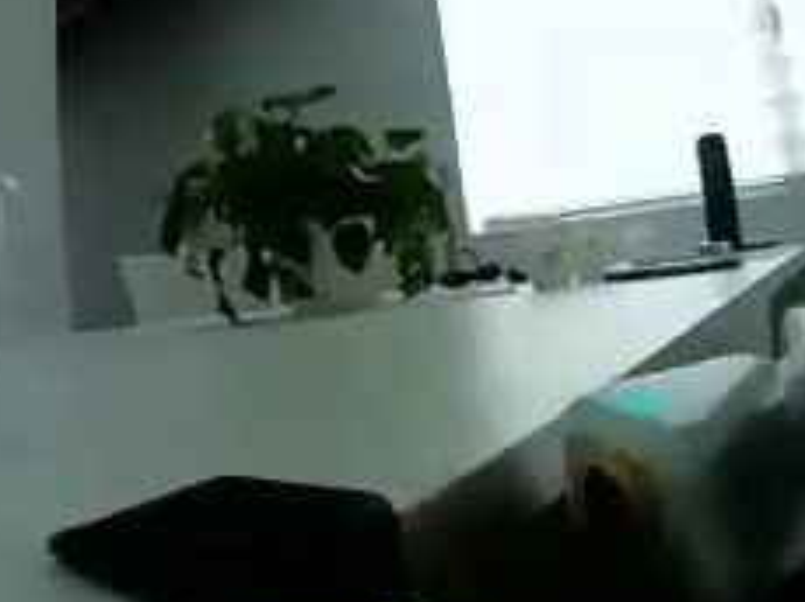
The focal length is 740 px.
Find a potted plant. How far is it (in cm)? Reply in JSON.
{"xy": [292, 201], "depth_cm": 101.1}
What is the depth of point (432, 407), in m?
0.261
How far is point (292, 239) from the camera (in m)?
1.027
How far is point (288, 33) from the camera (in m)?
3.207
